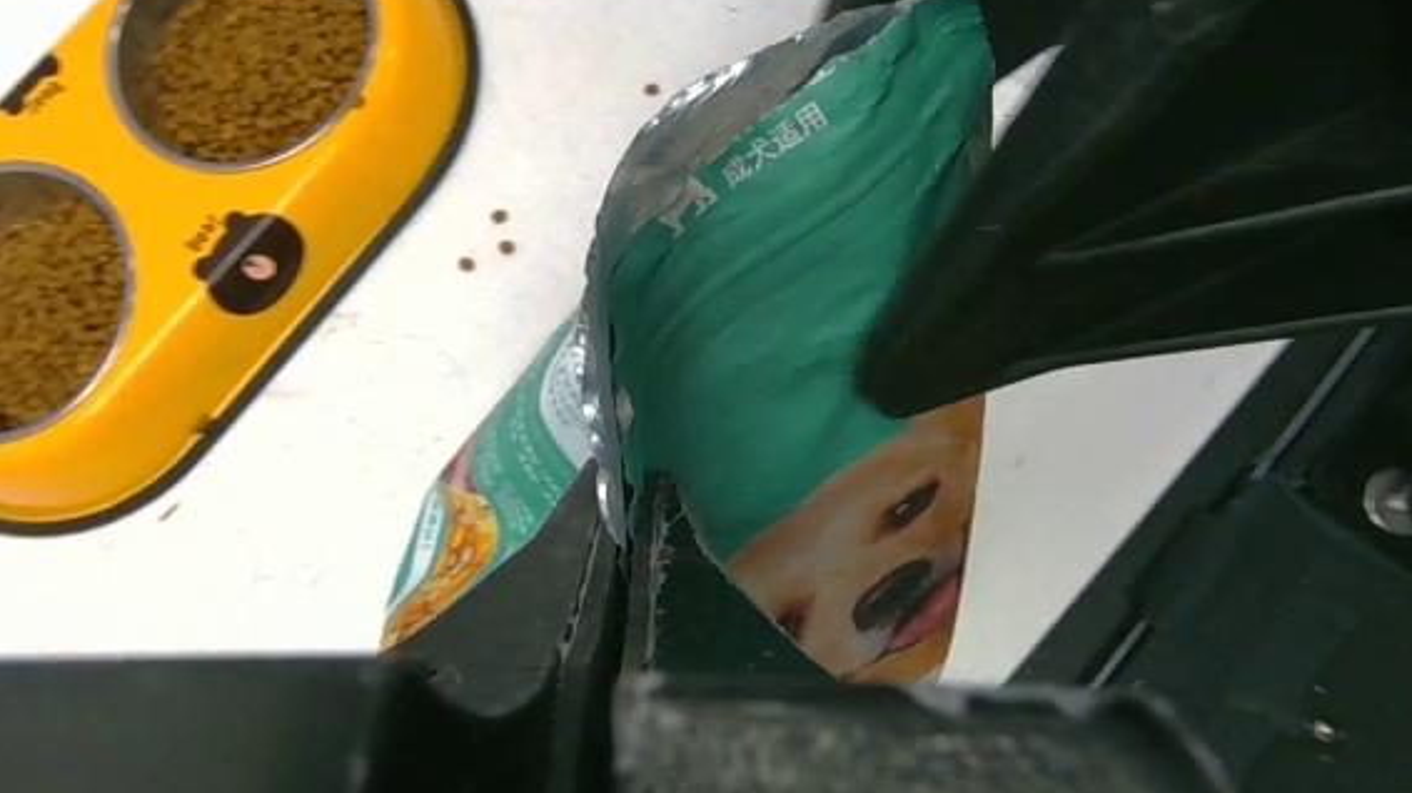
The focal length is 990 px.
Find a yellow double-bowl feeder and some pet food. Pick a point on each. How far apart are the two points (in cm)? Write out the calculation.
Yellow double-bowl feeder: at (158, 213), depth: about 46.2 cm
Pet food: at (258, 63), depth: about 47.1 cm
Gap in the image plane: about 8.6 cm
Depth gap = 47.1 - 46.2 = 0.9 cm
Distance = sqrt(gap in the image plane^2 + depth gap^2) = sqrt(8.6^2 + 0.9^2) = 8.6 cm
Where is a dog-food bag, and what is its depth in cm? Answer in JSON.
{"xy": [744, 265], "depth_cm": 14.0}
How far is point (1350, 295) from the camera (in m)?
0.13
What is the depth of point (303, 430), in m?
0.48
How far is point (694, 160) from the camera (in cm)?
13.0
